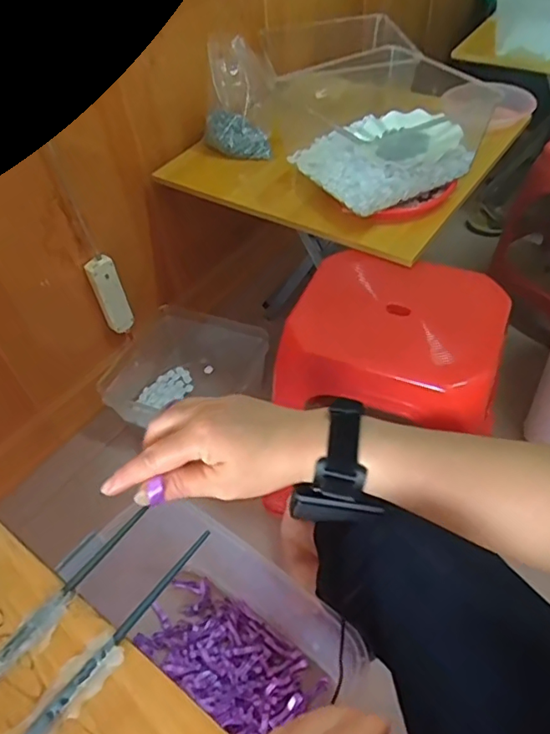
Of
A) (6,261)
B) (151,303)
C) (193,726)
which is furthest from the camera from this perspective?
(151,303)

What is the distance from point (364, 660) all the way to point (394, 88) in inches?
41.98

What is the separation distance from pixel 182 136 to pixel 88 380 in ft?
1.973

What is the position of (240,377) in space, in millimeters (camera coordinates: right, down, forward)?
(-85, 26, 1345)

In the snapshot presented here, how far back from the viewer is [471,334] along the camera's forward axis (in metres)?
0.846

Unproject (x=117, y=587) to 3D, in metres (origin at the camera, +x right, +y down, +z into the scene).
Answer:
(-0.306, 0.428, 1.063)

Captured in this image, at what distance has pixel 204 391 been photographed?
137.6cm

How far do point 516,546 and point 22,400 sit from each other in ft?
3.531

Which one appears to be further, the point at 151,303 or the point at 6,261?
the point at 151,303

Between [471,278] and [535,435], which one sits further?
[535,435]

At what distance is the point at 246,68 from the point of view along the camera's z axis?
1121mm

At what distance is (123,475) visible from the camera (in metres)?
0.385

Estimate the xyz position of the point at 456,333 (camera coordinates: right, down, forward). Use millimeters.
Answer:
(285, -53, 859)

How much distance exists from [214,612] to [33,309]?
693 mm

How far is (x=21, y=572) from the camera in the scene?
1.222 feet

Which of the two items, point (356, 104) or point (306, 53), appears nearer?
point (356, 104)

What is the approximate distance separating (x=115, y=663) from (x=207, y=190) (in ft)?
3.309

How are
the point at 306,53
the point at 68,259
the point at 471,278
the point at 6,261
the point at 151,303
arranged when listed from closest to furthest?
1. the point at 471,278
2. the point at 6,261
3. the point at 68,259
4. the point at 151,303
5. the point at 306,53

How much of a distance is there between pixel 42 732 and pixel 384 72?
1.201 metres

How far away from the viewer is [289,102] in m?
1.067

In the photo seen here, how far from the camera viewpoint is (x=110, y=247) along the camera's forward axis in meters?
1.176

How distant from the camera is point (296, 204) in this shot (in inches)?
42.05

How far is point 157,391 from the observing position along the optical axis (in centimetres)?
136.1
